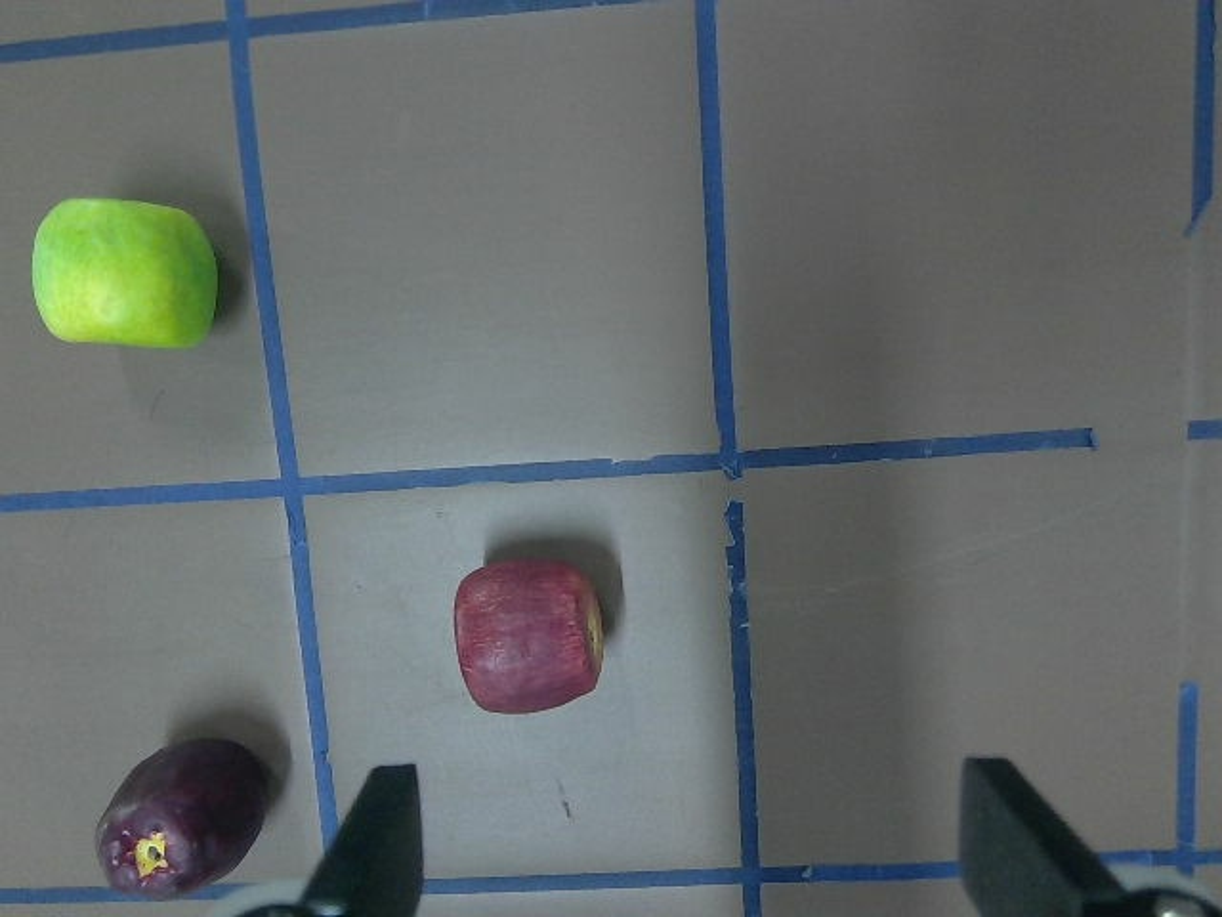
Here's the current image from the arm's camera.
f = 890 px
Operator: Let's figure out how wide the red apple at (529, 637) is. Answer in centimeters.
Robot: 7.4 centimeters
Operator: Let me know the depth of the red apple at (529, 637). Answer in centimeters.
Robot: 42.3 centimeters
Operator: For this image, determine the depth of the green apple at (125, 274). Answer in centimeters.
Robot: 41.0 centimeters
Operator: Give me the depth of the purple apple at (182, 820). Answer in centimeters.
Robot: 44.0 centimeters
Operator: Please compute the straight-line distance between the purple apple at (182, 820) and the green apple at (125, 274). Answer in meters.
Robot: 0.268 meters
